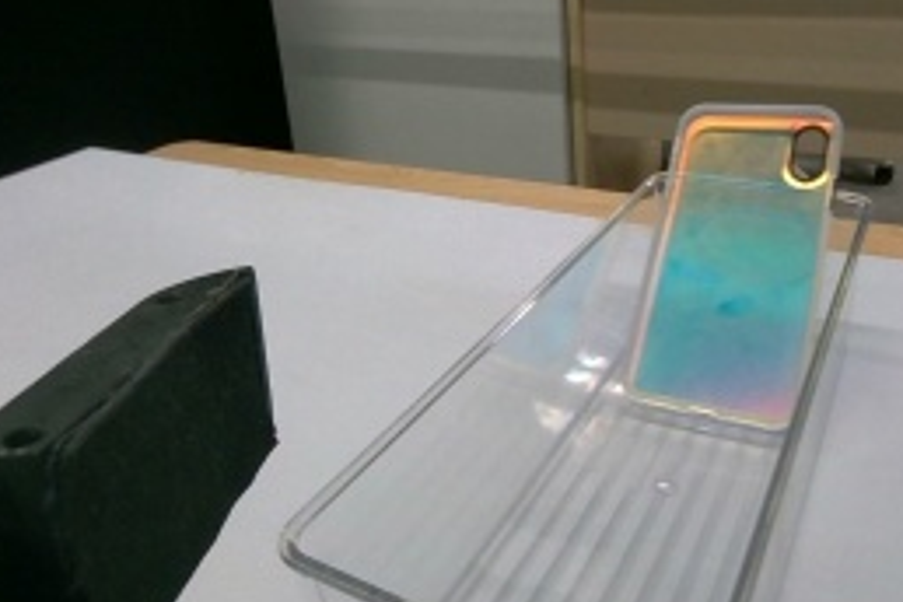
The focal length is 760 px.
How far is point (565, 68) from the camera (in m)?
1.592
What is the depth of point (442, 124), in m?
1.772
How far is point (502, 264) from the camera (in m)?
0.450
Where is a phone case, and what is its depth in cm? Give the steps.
Position in the image: (722, 348)
Edge pixels: (663, 242), (821, 273)
Apparent span = √((821 - 663)² + (273 - 242)²) = 161 px
Real span ≈ 6.8 cm
Depth = focal length × real span / apparent span = 760 × 6.8 / 161 = 32.1 cm
